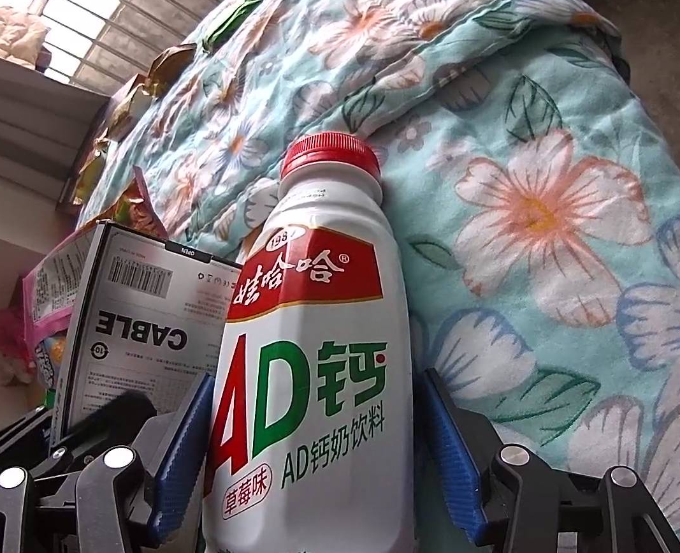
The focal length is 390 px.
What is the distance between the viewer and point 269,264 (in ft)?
0.36

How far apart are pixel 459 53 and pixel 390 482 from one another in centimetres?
15.4

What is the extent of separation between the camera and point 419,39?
151mm

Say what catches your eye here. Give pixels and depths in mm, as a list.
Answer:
- white strawberry AD milk bottle (310,439): 83 mm

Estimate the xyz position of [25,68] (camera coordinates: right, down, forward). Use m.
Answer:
(-1.017, -0.694, 0.832)

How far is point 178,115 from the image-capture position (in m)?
0.31

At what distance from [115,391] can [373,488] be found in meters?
0.12

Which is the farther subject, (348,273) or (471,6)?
(471,6)

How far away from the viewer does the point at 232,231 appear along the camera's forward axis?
0.674 feet

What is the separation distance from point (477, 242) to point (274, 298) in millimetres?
68

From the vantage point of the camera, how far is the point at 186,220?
0.798 feet

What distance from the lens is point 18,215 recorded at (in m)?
1.04

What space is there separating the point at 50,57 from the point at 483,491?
2377mm

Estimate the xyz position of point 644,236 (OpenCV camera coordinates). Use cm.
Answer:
(9.1, -1.2, 9.0)

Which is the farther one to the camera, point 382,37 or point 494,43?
point 382,37

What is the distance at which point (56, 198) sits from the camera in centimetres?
120.2

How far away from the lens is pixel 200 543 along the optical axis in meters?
0.16

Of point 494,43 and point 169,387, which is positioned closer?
point 494,43
